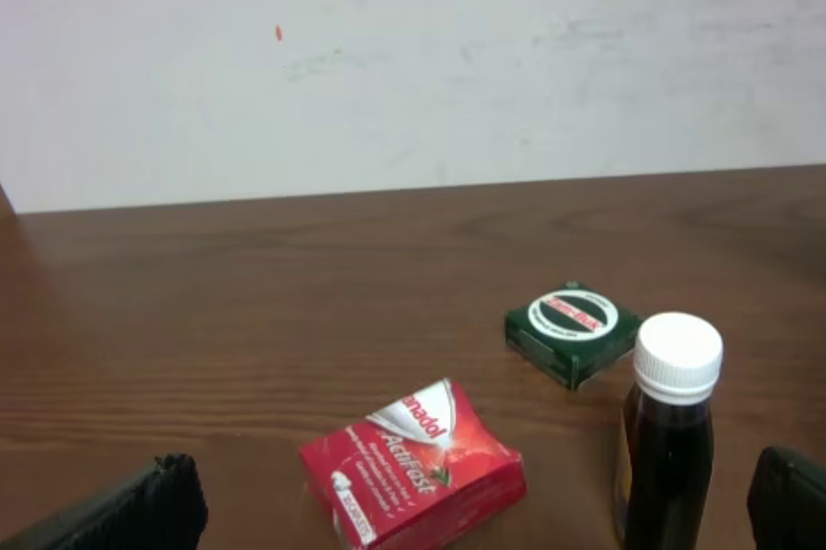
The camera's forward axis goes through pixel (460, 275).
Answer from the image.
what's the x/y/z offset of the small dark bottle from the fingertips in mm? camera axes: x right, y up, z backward (77, -34, -122)
